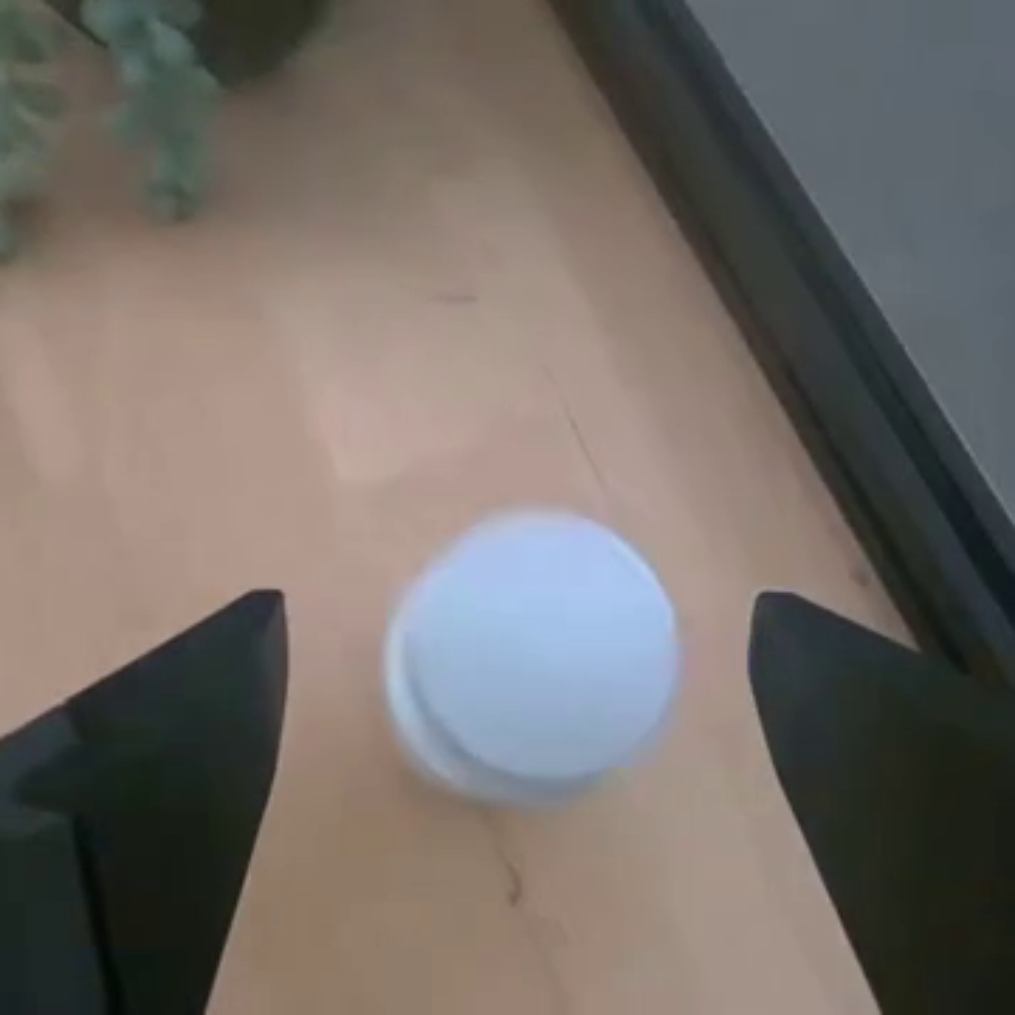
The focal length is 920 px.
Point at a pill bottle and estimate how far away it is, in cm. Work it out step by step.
Pixel: (537, 649)
Opposite edges: (531, 511), (531, 804)
Span in pixels = 804 - 511 = 293 px
True span ≈ 3.9 cm
Depth = focal length × true span / span in pixels = 920 × 3.9 / 293 = 12.2 cm
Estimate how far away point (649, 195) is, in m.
0.223
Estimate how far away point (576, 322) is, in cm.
21.2
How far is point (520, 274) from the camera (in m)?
0.215
